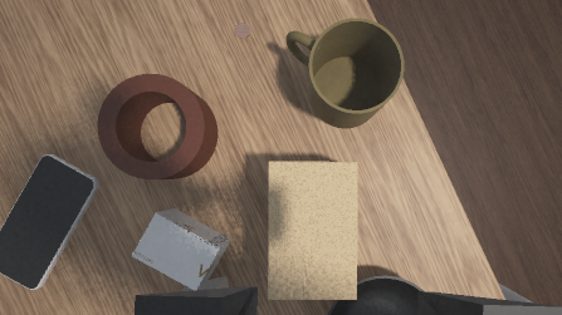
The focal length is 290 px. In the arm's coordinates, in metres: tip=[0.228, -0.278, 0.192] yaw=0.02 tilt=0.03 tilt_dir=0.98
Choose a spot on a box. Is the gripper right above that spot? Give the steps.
Box: pixel (312, 230)
Spot straight below the gripper: (322, 237)
Gap right in the image ~ -0.010 m
Gap up in the image ~ 0.007 m
Image right, in the arm's axes = (cos(yaw), sin(yaw)) = (cos(0.02), sin(0.02)) = (1.000, 0.020)
Image up, in the arm's axes = (-sin(yaw), cos(yaw)) = (-0.020, 1.000)
Move = gap right * image right + gap up * image up = -0.010 * (1.000, 0.020) + 0.007 * (-0.020, 1.000) = (-0.010, 0.007) m
New position = tip + move = (0.228, -0.278) + (-0.010, 0.007) = (0.218, -0.271) m
Distance to move = sqrt((-0.010)**2 + 0.007**2) = 0.012 m
Lined up (within 0.02 m)? 0.012 < 0.02, so yes
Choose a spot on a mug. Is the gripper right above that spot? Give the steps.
Mug: pixel (350, 70)
Spot straight below the gripper: (322, 237)
Gap right in the image ~ 0.033 m
Gap up in the image ~ 0.190 m
Image right, in the arm's axes = (cos(yaw), sin(yaw)) = (cos(0.02), sin(0.02)) = (1.000, 0.020)
Image up, in the arm's axes = (-sin(yaw), cos(yaw)) = (-0.020, 1.000)
Move = gap right * image right + gap up * image up = 0.033 * (1.000, 0.020) + 0.190 * (-0.020, 1.000) = (0.029, 0.191) m
New position = tip + move = (0.228, -0.278) + (0.029, 0.191) = (0.257, -0.087) m
Distance to move = sqrt(0.029**2 + 0.191**2) = 0.193 m
Lined up (within 0.02 m)? 0.193 >= 0.02, so no
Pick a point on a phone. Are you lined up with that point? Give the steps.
Phone: pixel (42, 221)
Spot straight below the gripper: (322, 237)
Gap right in the image ~ -0.335 m
Gap up in the image ~ -0.003 m
Image right, in the arm's axes = (cos(yaw), sin(yaw)) = (cos(0.02), sin(0.02)) = (1.000, 0.020)
Image up, in the arm's axes = (-sin(yaw), cos(yaw)) = (-0.020, 1.000)
Move = gap right * image right + gap up * image up = -0.335 * (1.000, 0.020) + (-0.003) * (-0.020, 1.000) = (-0.335, -0.010) m
New position = tip + move = (0.228, -0.278) + (-0.335, -0.010) = (-0.107, -0.288) m
Distance to move = sqrt((-0.335)**2 + (-0.010)**2) = 0.335 m
Lined up (within 0.02 m)? 0.335 >= 0.02, so no
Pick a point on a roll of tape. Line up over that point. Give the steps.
Roll of tape: pixel (130, 119)
Spot straight below the gripper: (322, 237)
Gap right in the image ~ -0.222 m
Gap up in the image ~ 0.119 m
Image right, in the arm's axes = (cos(yaw), sin(yaw)) = (cos(0.02), sin(0.02)) = (1.000, 0.020)
Image up, in the arm's axes = (-sin(yaw), cos(yaw)) = (-0.020, 1.000)
Move = gap right * image right + gap up * image up = -0.222 * (1.000, 0.020) + 0.119 * (-0.020, 1.000) = (-0.224, 0.115) m
New position = tip + move = (0.228, -0.278) + (-0.224, 0.115) = (0.004, -0.163) m
Distance to move = sqrt((-0.224)**2 + 0.115**2) = 0.252 m
Lined up to begin with (within 0.02 m)? 0.252 >= 0.02, so no
